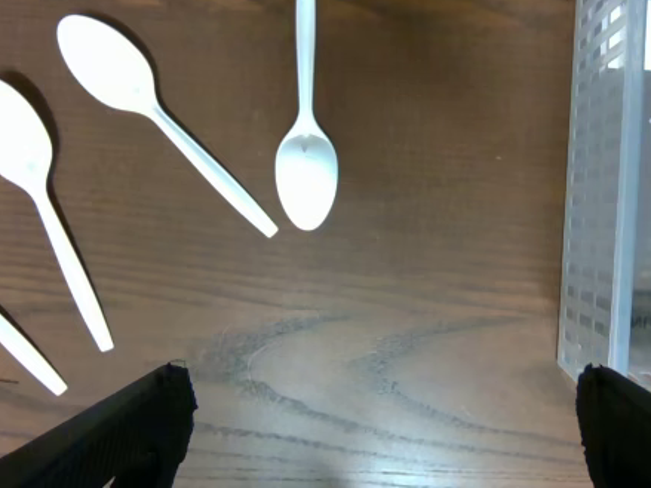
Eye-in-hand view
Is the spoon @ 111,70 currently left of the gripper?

Yes.

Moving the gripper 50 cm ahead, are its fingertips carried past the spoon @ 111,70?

Yes.

